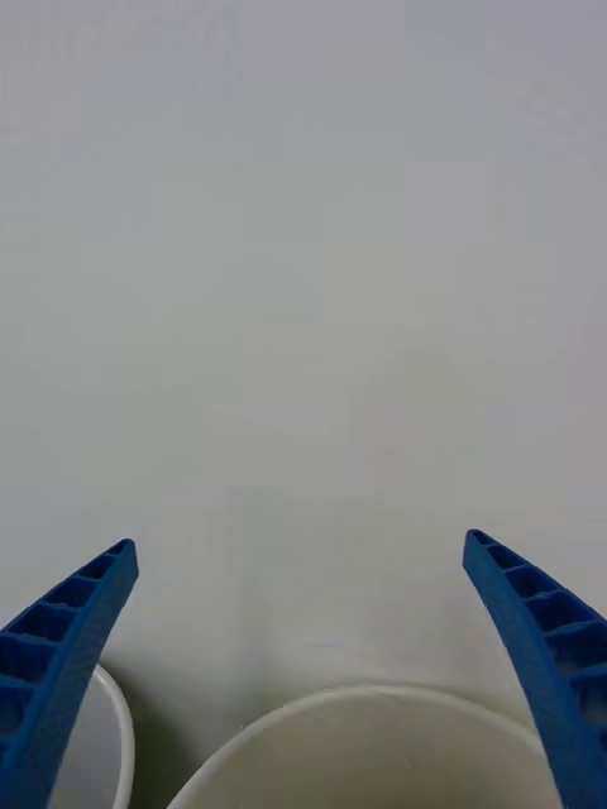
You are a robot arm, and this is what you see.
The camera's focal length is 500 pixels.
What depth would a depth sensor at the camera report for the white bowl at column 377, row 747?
0.26 m
